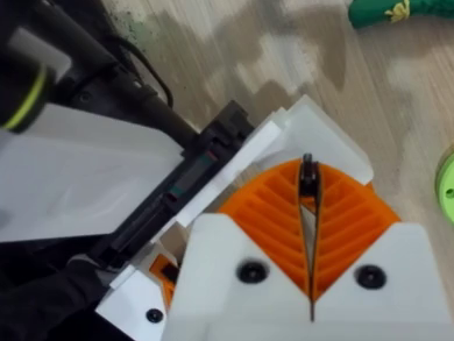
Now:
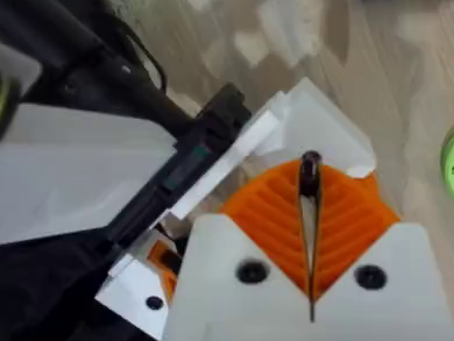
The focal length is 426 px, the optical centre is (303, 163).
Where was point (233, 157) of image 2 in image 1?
[237, 165]
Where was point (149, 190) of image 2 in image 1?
[155, 198]
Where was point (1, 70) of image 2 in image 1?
[40, 59]
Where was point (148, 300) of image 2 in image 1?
[148, 313]
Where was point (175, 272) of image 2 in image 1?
[174, 280]
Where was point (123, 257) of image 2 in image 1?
[126, 269]
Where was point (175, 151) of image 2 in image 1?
[182, 159]
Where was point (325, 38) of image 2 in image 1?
[322, 67]
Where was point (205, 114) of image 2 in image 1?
[210, 127]
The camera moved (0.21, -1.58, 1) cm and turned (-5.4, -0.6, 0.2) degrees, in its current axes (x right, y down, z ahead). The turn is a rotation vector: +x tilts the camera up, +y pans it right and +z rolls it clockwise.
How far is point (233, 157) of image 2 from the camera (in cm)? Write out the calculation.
Same point in image 1: (237, 165)
Lens distortion: small
With the camera's turn undone = (237, 165) rotated by (5.4, 0.6, -0.2) degrees = (241, 125)
Parallax in y = 125 − 157 = -32 px
Pixels from centre = 125 − 163 = -38 px
Depth = (focal length × move down − pixels from centre × move ahead) / parallax = (426 × (-1.58) − (-38) × 1) / (-32) = (-673.08 − (-38)) / (-32) = -635.08 / (-32) = 19.8 cm
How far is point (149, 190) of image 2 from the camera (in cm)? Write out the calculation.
Same point in image 1: (155, 198)
Lens distortion: small
With the camera's turn undone = (155, 198) rotated by (5.4, 0.6, -0.2) degrees = (161, 158)
Parallax in y = 158 − 190 = -32 px
Pixels from centre = 158 − 163 = -5 px
Depth = (focal length × move down − pixels from centre × move ahead) / parallax = (426 × (-1.58) − (-5) × 1) / (-32) = (-673.08 − (-5)) / (-32) = -668.08 / (-32) = 20.9 cm
